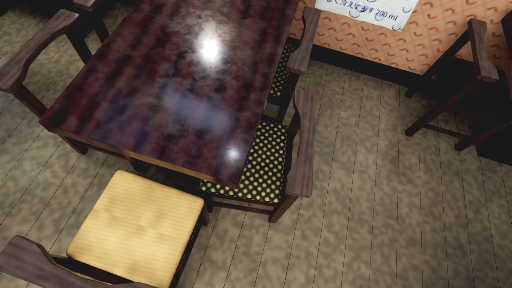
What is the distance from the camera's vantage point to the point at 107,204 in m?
1.063

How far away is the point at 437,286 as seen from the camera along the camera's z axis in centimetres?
146.2

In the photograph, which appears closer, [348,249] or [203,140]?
[203,140]

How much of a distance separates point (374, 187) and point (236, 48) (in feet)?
4.070

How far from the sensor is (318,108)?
1943mm

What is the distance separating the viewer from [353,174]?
172.4 centimetres

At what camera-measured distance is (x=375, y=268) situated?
1469mm

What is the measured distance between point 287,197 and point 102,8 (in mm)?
2126

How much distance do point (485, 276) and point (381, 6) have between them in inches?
67.96

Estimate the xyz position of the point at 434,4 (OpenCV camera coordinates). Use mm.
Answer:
(1078, -842, 1589)

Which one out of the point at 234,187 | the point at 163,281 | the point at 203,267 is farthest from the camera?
the point at 203,267

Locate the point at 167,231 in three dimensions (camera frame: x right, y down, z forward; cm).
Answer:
(-35.0, 34.6, 104.1)

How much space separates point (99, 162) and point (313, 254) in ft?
4.456

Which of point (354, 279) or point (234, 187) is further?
point (354, 279)

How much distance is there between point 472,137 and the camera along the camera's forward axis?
1.775m

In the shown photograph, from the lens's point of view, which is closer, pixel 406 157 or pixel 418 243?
pixel 418 243

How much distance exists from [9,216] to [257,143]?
1366 millimetres

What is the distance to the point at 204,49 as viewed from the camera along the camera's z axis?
107.2 cm

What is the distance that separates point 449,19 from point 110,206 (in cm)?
214.2

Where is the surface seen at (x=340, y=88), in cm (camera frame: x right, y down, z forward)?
(66.1, -43.4, 205.8)

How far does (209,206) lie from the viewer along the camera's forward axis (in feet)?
4.519

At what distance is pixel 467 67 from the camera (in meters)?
1.694

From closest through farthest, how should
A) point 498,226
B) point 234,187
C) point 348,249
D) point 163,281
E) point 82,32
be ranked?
point 234,187 < point 163,281 < point 348,249 < point 498,226 < point 82,32
